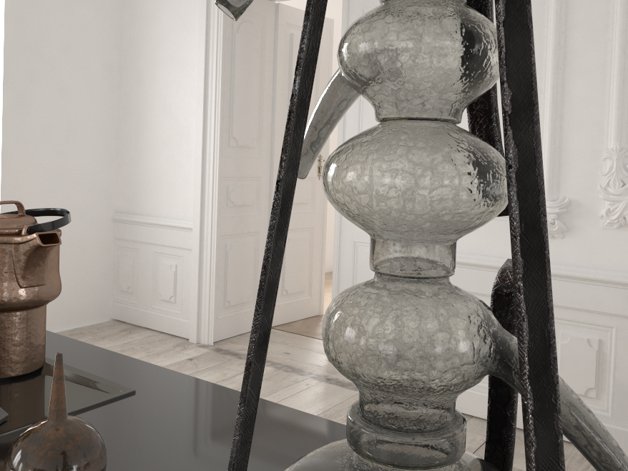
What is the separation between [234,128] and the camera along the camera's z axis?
430 cm

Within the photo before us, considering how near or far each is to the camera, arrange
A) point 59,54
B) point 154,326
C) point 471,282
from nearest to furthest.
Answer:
point 471,282 → point 59,54 → point 154,326

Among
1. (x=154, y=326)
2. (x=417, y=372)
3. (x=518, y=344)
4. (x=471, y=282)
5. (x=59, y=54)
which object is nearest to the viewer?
(x=518, y=344)

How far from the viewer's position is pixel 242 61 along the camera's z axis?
4.29 metres

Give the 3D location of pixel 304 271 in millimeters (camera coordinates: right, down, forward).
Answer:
(-76, 284, 5022)

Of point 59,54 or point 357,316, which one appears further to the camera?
point 59,54

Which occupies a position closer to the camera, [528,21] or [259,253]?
[528,21]

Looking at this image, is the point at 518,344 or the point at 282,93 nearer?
the point at 518,344

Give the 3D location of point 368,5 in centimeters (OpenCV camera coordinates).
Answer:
(36, -152, 406)

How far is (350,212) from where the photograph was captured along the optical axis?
34cm

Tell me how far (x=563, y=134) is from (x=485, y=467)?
278cm

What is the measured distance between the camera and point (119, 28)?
4653 mm

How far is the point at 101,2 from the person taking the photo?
4498mm

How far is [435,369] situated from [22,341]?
0.91 metres

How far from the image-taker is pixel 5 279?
1.00 m

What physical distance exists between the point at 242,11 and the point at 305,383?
3.45 meters

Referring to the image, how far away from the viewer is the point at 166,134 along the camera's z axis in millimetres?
4448

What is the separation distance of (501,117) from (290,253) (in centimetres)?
225

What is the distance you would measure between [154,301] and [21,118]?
1.54m

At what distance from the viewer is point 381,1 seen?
0.35 meters

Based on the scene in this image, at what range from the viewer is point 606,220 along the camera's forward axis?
9.16ft

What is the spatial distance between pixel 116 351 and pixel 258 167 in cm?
156

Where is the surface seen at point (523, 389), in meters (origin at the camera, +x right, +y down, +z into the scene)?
(0.09, 0.07, 0.28)
